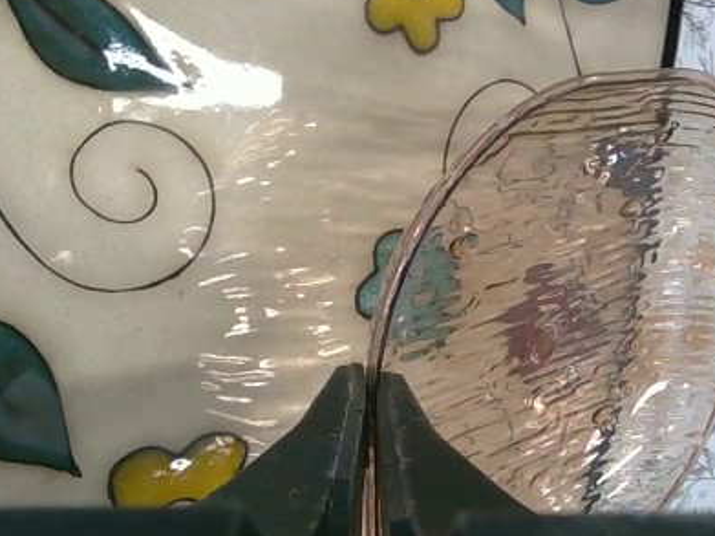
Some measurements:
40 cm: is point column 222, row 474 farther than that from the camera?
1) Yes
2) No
2) No

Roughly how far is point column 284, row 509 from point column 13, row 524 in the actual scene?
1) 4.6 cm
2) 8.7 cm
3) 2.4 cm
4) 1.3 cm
1) 4.6 cm

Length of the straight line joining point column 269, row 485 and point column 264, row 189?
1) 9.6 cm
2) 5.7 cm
1) 9.6 cm

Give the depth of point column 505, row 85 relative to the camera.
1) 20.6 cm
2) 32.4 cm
1) 20.6 cm

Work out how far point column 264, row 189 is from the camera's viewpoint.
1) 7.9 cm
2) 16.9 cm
2) 16.9 cm

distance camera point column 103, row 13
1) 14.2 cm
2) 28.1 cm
1) 14.2 cm

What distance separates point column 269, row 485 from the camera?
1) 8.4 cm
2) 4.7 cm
1) 8.4 cm

